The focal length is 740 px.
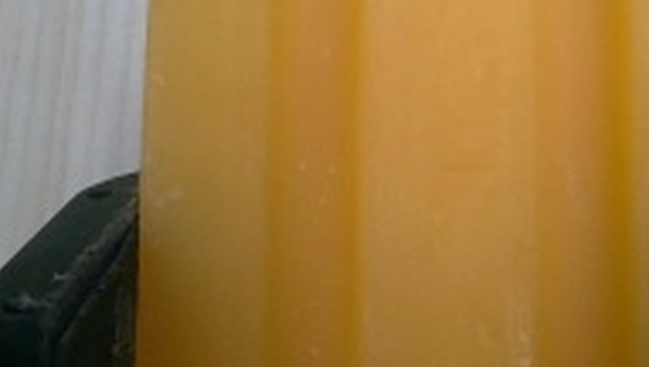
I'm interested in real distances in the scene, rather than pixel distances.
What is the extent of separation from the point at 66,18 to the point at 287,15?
0.118 metres

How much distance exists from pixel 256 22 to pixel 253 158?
0.015 metres

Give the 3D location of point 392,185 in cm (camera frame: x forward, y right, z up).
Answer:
(7.5, 0.7, 0.0)

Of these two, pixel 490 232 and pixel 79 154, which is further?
pixel 79 154

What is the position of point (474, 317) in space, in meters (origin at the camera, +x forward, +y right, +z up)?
(0.074, 0.015, -0.014)

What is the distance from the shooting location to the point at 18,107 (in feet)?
0.589

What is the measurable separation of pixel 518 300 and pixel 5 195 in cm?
14.1

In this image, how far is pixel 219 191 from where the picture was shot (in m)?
0.079

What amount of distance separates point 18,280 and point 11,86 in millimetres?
122

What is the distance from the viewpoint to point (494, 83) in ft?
0.248

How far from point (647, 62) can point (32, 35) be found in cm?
15.0

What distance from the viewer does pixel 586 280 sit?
0.247ft

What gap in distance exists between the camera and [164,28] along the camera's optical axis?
81 millimetres

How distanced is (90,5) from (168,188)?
116 mm

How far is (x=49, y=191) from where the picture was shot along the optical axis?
0.581 ft

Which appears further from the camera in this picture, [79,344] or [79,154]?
[79,154]

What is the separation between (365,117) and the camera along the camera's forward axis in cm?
7.6

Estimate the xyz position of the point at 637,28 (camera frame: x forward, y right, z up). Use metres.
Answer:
(0.076, 0.033, 0.016)

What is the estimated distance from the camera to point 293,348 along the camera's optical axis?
7.7cm

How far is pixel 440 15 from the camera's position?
0.076 meters

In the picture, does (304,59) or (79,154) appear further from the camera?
(79,154)
